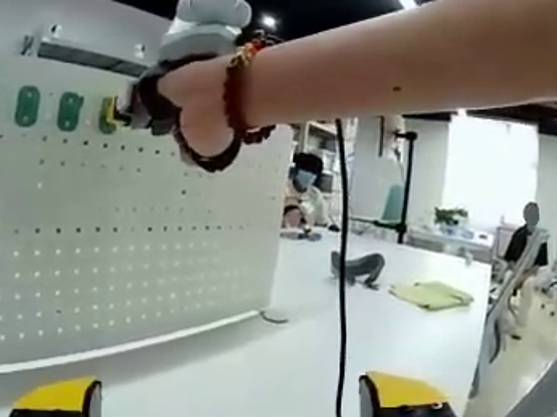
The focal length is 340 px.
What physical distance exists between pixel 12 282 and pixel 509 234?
160.08 inches

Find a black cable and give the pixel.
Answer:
(342, 295)

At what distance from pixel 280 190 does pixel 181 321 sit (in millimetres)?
302

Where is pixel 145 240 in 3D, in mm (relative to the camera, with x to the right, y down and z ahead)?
(-176, 43, 428)

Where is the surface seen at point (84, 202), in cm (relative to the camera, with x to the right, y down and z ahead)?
(-22.4, -0.9, 35.1)

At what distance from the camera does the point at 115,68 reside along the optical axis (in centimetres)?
228.2

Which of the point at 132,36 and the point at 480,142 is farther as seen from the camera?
the point at 480,142

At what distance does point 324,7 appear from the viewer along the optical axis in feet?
10.324

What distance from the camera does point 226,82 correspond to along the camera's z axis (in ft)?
0.624

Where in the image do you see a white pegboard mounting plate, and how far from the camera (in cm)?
(24,231), 29.4 cm

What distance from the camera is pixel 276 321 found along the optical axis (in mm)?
629

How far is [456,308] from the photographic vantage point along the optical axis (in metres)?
0.827

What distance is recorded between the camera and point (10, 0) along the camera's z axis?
5.444ft

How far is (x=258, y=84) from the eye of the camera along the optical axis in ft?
0.597

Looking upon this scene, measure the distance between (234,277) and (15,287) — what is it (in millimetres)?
366

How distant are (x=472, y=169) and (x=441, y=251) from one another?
2.726 meters

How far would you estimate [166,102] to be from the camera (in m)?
0.267

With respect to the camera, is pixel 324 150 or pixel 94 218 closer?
pixel 94 218

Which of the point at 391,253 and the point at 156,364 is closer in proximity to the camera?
the point at 156,364
